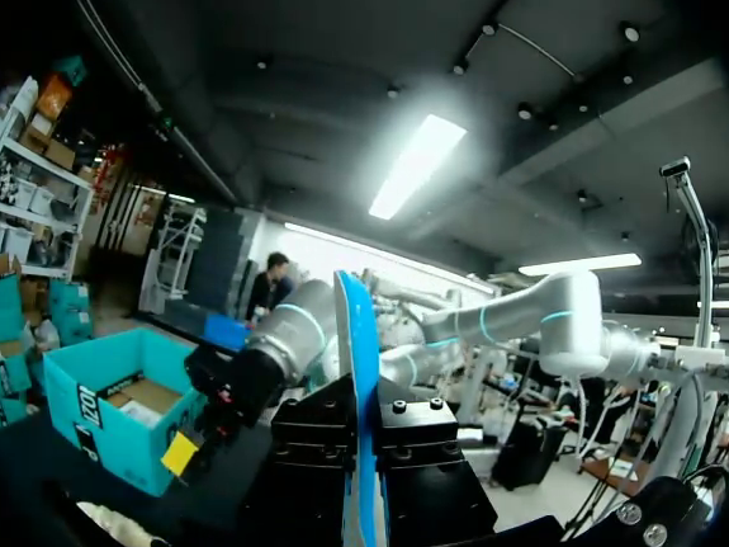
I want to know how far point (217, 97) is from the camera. ~2.32 meters.
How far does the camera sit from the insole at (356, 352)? ~0.10 meters.
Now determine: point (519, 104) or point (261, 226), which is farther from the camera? Point (261, 226).
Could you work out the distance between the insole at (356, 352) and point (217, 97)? ~3.55 meters.
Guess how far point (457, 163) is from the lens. ~2.59 meters.
